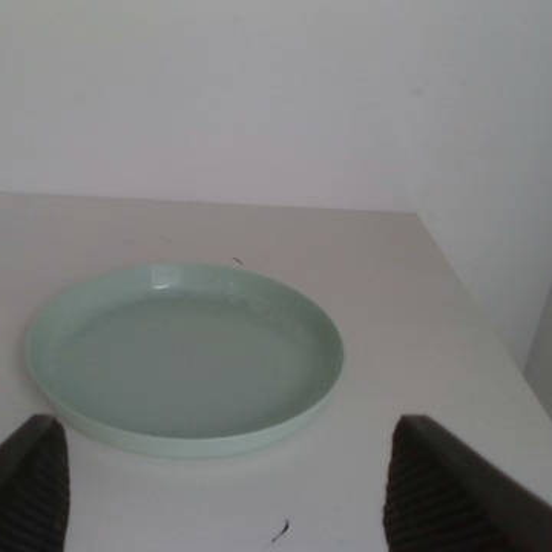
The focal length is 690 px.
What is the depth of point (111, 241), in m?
0.569
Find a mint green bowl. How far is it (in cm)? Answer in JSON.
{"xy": [184, 353], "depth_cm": 42.8}
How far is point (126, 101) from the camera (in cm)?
60.8
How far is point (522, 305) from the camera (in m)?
0.709
